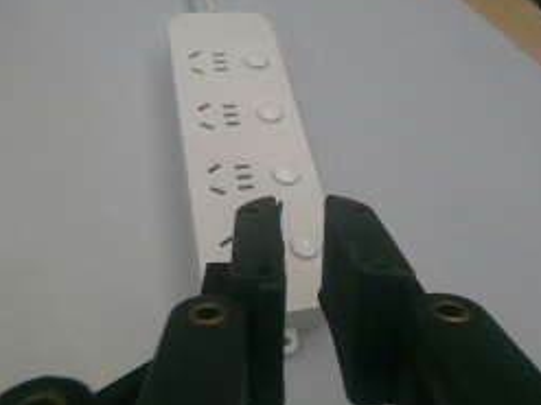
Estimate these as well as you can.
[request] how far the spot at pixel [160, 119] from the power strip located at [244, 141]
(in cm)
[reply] ~7.0 cm
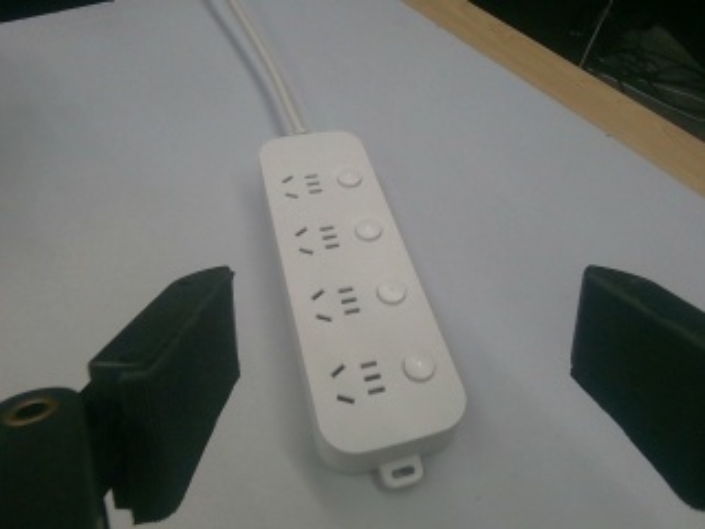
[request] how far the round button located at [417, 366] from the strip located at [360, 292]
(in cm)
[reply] ~4.8 cm
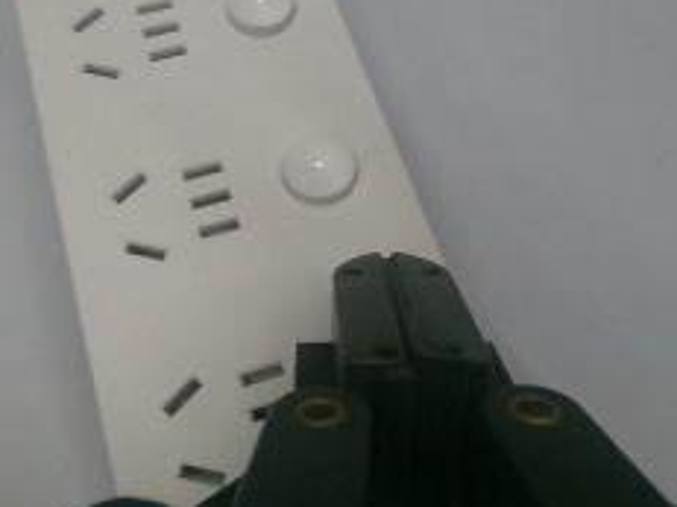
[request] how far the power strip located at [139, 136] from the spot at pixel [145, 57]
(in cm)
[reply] ~1.9 cm
